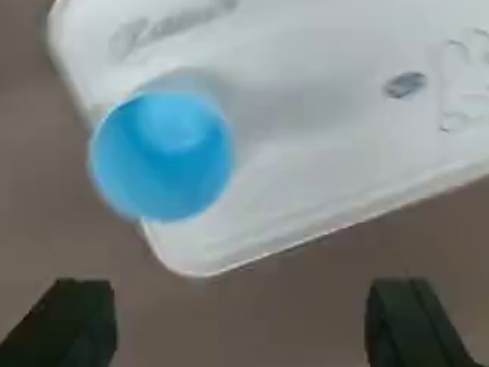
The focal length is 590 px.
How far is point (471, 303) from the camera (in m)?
0.46
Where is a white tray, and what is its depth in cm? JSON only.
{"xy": [310, 57], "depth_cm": 39.0}
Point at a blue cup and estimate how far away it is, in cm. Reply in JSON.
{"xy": [163, 153], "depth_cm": 38.5}
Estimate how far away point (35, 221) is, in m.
0.41
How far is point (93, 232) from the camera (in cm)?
41.3
